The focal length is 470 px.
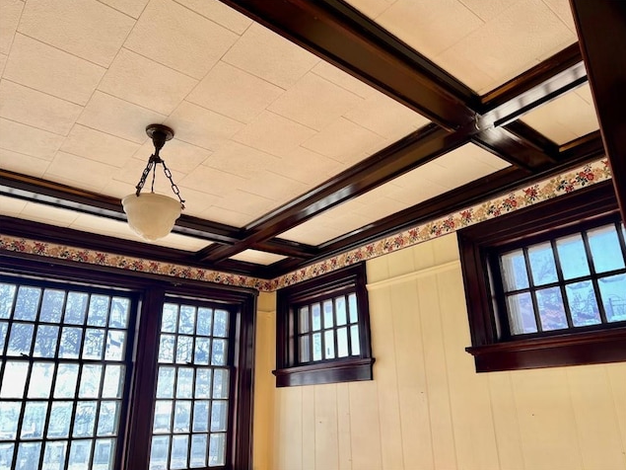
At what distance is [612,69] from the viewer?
0.60m

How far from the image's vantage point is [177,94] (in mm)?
2156

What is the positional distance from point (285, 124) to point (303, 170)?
0.52 meters

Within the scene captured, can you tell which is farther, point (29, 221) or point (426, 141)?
point (29, 221)

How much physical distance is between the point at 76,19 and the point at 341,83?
1.08 metres

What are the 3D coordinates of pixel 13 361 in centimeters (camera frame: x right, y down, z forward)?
(-226, 95, 352)

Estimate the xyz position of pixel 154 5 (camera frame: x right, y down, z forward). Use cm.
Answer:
(-57, -83, 168)

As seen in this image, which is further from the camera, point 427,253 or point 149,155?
point 427,253

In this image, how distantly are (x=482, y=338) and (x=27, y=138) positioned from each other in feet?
9.50

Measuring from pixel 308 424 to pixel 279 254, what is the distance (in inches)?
59.7

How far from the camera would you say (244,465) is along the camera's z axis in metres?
4.30

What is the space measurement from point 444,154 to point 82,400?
331cm

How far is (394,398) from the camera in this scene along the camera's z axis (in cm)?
344

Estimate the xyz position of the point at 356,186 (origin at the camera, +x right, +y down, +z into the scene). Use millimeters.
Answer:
(274, -308, 2940)

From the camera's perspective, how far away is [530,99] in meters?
2.12

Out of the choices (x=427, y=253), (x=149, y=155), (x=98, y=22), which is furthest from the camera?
(x=427, y=253)

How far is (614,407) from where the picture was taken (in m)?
2.37

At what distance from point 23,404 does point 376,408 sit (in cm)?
265

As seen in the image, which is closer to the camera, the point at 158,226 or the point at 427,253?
the point at 158,226

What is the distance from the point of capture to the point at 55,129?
242 cm

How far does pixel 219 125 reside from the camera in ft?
7.90

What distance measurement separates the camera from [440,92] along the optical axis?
81.1 inches

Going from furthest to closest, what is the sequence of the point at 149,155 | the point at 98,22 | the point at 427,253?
the point at 427,253 → the point at 149,155 → the point at 98,22
